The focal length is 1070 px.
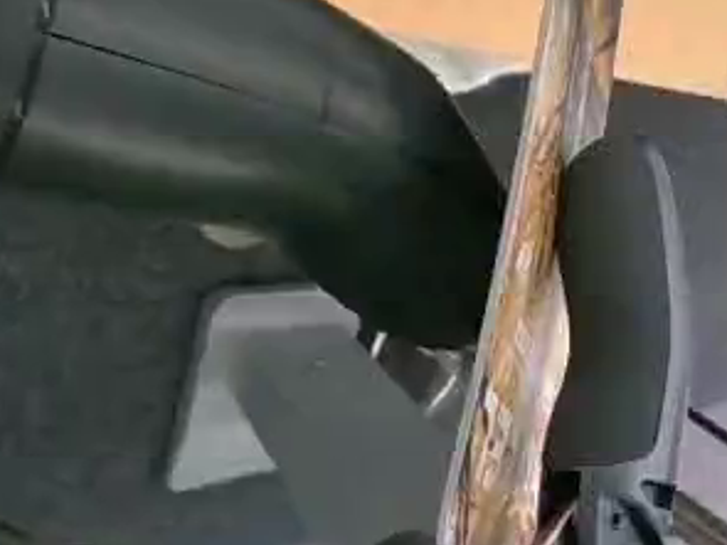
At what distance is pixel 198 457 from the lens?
5.357ft

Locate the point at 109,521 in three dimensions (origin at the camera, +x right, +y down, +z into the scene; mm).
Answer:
(-363, 366, 1603)

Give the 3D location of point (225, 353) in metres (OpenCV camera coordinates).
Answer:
(-0.189, 0.119, 1.565)

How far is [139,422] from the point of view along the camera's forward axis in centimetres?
155.4

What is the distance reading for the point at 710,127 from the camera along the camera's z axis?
231.3 cm

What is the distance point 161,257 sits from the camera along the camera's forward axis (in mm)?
1445

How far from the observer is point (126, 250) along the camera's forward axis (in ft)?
4.59

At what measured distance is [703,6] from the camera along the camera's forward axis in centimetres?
61.6

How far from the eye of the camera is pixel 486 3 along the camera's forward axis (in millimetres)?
502

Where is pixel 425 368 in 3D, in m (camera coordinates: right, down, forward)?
(0.120, 0.181, 1.995)

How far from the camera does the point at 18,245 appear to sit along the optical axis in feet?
4.26

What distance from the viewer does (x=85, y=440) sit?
1.50 metres
